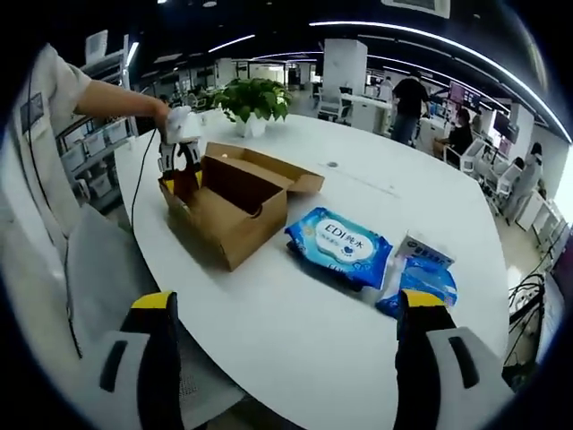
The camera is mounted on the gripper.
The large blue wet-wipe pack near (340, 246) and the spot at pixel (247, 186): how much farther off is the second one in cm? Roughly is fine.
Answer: 11
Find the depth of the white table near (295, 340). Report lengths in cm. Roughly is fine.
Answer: 22
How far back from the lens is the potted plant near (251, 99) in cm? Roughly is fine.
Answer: 69
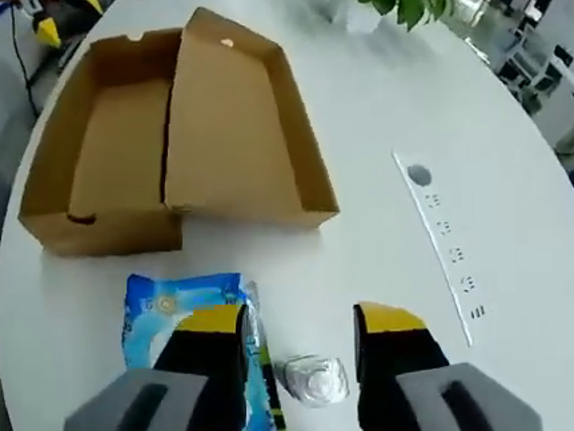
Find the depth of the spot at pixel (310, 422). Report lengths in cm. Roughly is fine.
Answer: 21
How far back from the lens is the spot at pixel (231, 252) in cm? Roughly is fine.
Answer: 28
